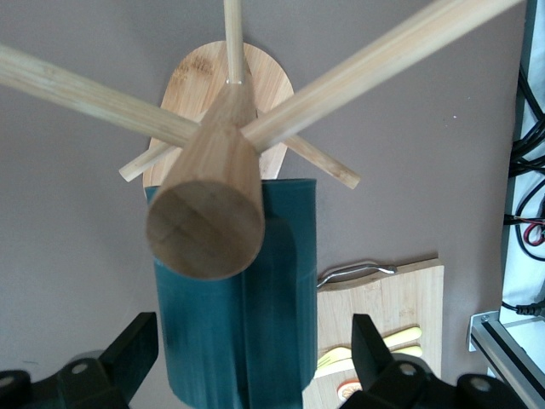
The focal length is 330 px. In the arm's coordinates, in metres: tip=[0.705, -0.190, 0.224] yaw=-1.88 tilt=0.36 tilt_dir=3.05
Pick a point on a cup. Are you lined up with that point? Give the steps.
Cup: at (281, 290)
Going straight down, the gripper lands at: (248, 176)
Offset right in the image ≈ 0.010 m
Offset up in the image ≈ 0.057 m (measured in the arm's xy plane; from this camera angle, the point appears below the landing spot)
Image right, in the arm's axes = (cos(yaw), sin(yaw)) = (cos(-1.88), sin(-1.88)) = (-0.304, -0.953)
Image up, in the arm's axes = (-sin(yaw), cos(yaw)) = (0.953, -0.304)
Move = offset right × image right + offset up × image up = 0.010 × (-0.304, -0.953) + 0.057 × (0.953, -0.304) = (0.051, -0.027) m
Target = tip + move = (0.705, -0.190) + (0.051, -0.027) = (0.756, -0.217) m
Distance to move = √(0.051² + (-0.027)²) = 0.058 m
Lined up (within 0.02 m)? 0.058 ≥ 0.02, so no
